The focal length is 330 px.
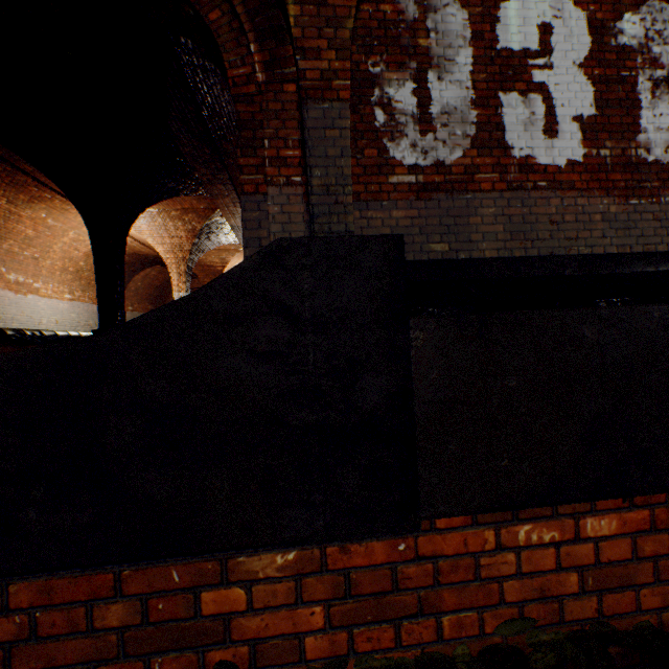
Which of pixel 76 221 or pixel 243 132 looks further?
pixel 76 221

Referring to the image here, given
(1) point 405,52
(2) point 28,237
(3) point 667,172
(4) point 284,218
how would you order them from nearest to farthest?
(4) point 284,218
(1) point 405,52
(3) point 667,172
(2) point 28,237

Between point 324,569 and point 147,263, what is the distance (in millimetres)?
20011

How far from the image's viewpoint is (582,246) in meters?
3.72

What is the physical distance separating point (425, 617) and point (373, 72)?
175 inches

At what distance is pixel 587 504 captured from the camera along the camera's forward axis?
49.8 inches

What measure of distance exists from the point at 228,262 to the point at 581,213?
16066 mm

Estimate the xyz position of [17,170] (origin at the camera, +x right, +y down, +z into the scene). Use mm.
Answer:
(-7839, -4042, 8266)

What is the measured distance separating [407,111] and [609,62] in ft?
8.11

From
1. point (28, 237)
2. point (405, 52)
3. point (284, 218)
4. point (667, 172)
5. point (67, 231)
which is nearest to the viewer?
point (284, 218)

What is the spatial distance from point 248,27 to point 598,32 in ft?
12.8

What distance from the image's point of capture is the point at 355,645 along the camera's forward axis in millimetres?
1171

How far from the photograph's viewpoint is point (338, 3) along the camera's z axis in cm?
319

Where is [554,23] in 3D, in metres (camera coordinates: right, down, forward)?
(2.46, -3.48, 3.74)

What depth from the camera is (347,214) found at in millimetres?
3287

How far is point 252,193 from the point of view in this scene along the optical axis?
11.3 ft

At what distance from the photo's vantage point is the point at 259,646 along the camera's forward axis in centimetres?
114

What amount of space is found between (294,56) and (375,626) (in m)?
4.42

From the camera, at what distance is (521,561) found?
1.23 meters

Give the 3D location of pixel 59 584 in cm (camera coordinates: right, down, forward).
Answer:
(-89, 81, 108)

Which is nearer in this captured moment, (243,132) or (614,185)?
(243,132)

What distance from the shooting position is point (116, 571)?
1101 mm

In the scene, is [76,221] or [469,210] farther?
[76,221]
